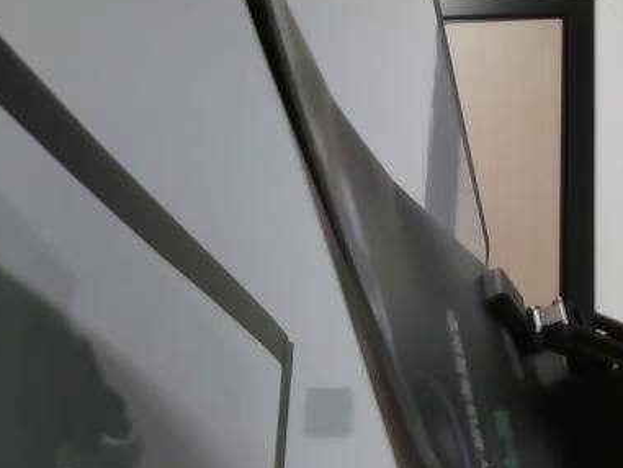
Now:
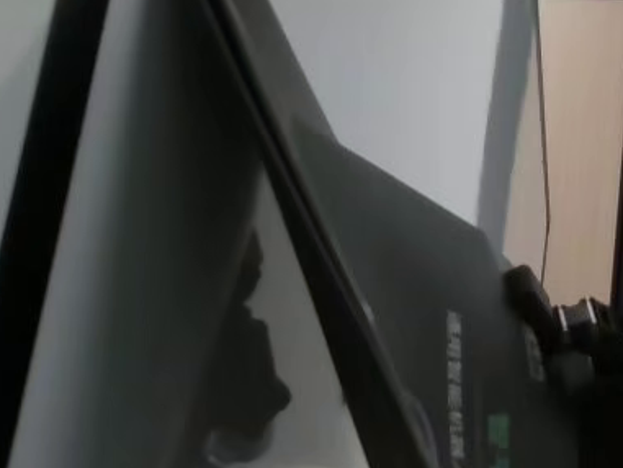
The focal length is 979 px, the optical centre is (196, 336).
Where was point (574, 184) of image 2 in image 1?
[516, 202]
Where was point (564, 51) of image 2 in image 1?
[497, 74]
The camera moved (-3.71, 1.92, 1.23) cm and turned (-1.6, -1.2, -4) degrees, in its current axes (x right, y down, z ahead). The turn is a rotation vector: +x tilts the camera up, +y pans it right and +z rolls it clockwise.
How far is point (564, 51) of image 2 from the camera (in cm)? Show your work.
Match in image 1: (497, 74)
Lens distortion: small
Without the rotation = (497, 74) rotated by (1.6, 1.2, 4) degrees = (541, 65)
Disparity in x = 541 - 564 = -23 px
Pixels from centre = 541 - 196 = 345 px
Depth = (focal length * move right - pixels from centre * move ahead) / disparity = (979 * (-3.71) - 345 * 1.23) / (-23) = (-3632.09 - 424.35) / (-23) = -4056.44 / (-23) = 176.4 cm
